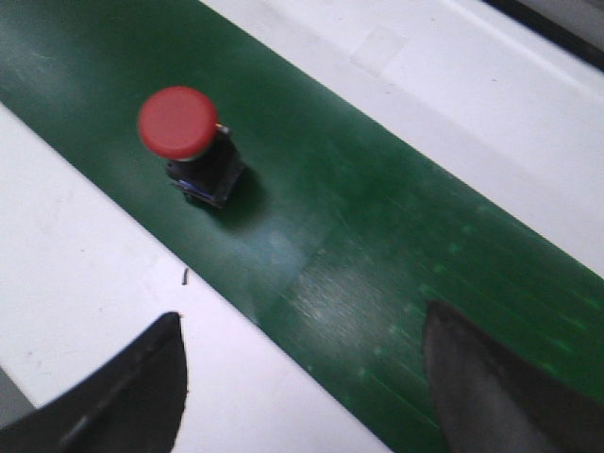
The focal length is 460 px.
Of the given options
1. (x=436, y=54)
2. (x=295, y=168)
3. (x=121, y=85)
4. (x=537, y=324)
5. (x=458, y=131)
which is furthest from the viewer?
(x=436, y=54)

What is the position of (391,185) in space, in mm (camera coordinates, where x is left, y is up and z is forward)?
(-56, 18, 284)

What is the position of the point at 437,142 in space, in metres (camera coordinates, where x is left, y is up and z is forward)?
(-0.108, 0.058, 0.365)

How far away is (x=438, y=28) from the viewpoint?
399 mm

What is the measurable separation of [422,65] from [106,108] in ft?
0.817

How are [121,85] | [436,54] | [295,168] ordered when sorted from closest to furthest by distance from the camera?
1. [295,168]
2. [121,85]
3. [436,54]

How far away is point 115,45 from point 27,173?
0.433ft

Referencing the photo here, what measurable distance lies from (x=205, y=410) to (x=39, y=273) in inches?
6.38

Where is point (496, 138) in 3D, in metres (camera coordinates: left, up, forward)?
(-0.154, 0.060, 0.364)

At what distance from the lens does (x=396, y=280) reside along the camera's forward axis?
10.51 inches

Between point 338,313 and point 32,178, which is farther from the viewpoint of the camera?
point 32,178

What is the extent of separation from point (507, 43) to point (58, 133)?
354mm

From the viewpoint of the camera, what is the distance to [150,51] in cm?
32.6

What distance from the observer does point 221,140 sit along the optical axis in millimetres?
251

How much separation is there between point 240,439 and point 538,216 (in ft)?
0.858

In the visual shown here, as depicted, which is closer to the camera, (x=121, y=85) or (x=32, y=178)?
(x=121, y=85)

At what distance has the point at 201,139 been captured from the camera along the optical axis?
0.227 meters

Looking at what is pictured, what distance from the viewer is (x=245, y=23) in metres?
0.410

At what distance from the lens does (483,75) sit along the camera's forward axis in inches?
15.08

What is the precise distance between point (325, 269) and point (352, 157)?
0.241 feet

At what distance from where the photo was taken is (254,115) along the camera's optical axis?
0.304 metres

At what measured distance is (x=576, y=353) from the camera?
0.821 feet

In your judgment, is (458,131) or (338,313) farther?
(458,131)
